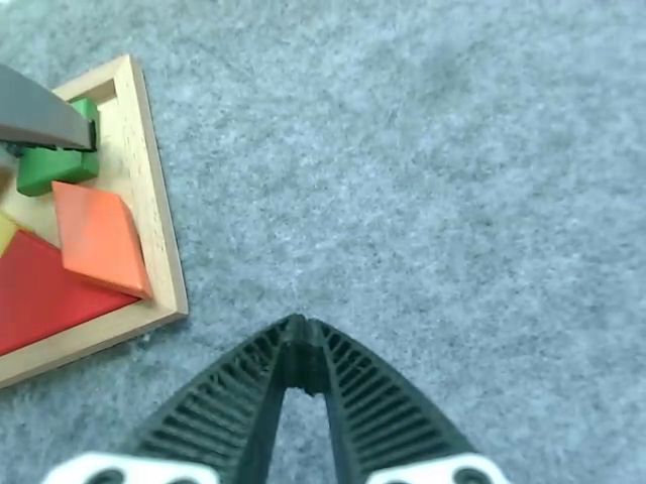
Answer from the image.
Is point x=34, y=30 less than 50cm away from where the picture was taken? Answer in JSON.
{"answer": true}
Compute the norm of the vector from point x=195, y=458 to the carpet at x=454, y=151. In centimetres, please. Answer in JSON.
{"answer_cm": 12}
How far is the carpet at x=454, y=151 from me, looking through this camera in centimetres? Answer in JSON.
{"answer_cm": 16}
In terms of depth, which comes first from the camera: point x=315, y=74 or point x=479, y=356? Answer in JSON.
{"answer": "point x=479, y=356"}
